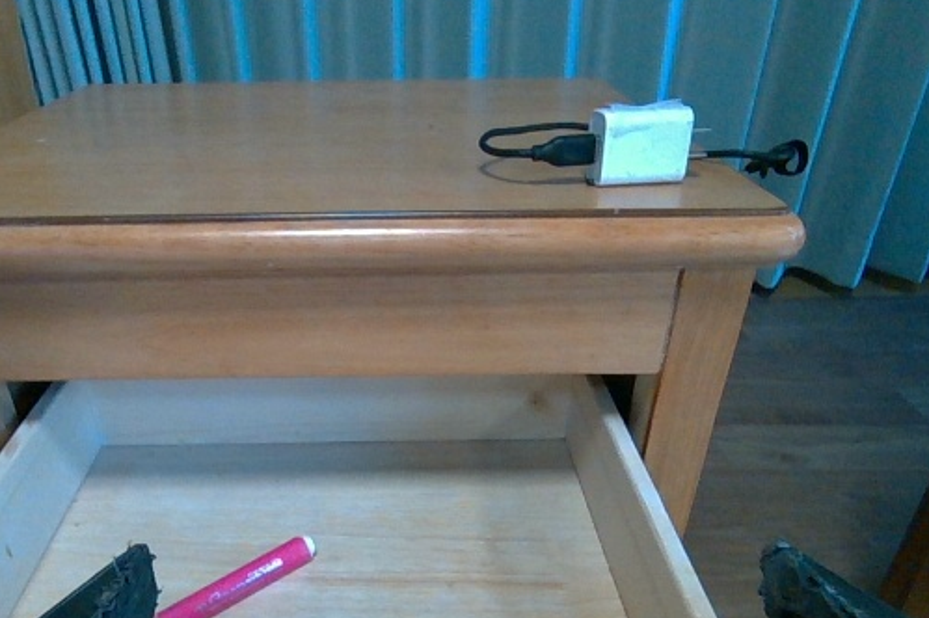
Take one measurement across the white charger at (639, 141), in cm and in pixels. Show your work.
Actual span ≈ 3.9 cm
Edges: (638, 106), (642, 182)
Span in pixels = √((642 - 638)² + (182 - 106)²) = 76 px
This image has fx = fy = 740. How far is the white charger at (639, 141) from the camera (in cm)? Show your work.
Depth = focal length · actual span / span in pixels = 740 · 3.9 / 76 = 38.0 cm
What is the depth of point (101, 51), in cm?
118.6
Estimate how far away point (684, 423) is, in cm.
42.3
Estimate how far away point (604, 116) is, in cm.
37.3
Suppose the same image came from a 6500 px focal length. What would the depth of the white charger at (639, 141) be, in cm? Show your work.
Depth = focal length · actual span / span in pixels = 6500 · 3.9 / 76 = 333.6 cm
